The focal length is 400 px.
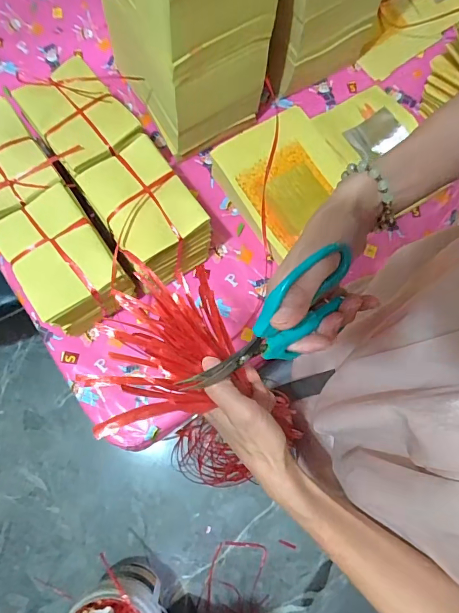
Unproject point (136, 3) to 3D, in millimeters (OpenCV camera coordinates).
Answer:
(-123, -394, 545)

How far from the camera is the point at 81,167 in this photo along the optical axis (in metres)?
0.56

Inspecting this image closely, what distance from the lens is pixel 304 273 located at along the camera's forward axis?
0.891ft

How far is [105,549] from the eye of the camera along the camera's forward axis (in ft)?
3.83

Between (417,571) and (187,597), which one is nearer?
(417,571)

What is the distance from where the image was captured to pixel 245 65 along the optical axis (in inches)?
23.67

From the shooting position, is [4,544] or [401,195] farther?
[4,544]

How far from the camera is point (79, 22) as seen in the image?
0.80 metres

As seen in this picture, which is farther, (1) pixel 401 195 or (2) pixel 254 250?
(2) pixel 254 250

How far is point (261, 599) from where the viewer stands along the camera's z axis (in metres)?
1.16

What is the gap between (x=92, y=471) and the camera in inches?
49.04

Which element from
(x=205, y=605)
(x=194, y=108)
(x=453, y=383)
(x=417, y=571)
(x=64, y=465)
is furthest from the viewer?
(x=64, y=465)

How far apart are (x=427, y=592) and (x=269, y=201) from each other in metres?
0.51

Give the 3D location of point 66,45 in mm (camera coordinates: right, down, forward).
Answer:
(-308, -490, 773)

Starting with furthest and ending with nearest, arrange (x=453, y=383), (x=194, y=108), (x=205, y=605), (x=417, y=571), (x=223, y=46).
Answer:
1. (x=205, y=605)
2. (x=194, y=108)
3. (x=223, y=46)
4. (x=417, y=571)
5. (x=453, y=383)

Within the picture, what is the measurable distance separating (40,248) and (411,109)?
2.123 feet

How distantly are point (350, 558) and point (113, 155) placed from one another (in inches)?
21.75

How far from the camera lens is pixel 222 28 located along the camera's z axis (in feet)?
1.73

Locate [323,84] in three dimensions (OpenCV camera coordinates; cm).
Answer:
(16.2, -38.6, 73.7)

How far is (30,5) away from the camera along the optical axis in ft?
2.59

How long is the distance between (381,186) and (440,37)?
0.61 m

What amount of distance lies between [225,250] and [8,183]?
32.9cm
